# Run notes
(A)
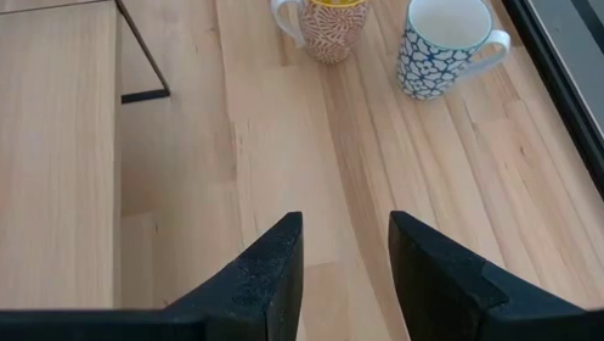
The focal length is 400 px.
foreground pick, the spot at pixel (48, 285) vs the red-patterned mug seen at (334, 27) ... spot at pixel (48, 285)
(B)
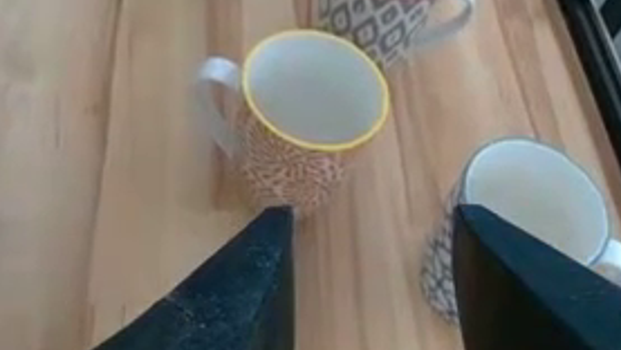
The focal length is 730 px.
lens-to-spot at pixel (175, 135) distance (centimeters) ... 50.3
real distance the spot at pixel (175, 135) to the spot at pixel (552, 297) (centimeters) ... 44.4
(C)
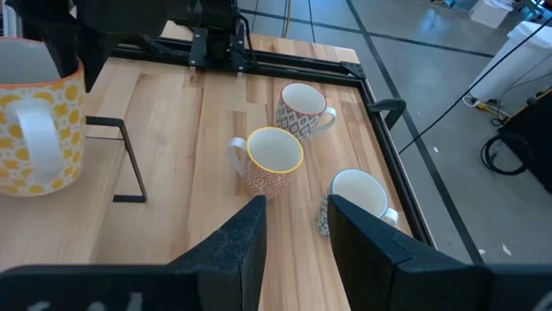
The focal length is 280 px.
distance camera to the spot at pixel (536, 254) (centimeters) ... 166.1
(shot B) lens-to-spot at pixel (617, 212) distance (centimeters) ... 55.1
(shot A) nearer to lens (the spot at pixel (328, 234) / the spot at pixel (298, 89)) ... spot at pixel (328, 234)
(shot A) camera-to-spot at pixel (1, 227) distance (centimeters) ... 26.2
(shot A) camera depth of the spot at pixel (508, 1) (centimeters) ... 52.6
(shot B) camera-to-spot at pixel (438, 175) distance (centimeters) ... 53.5
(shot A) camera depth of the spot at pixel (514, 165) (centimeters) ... 44.1
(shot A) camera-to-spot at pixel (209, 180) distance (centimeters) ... 43.4
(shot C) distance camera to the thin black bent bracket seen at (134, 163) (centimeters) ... 35.7
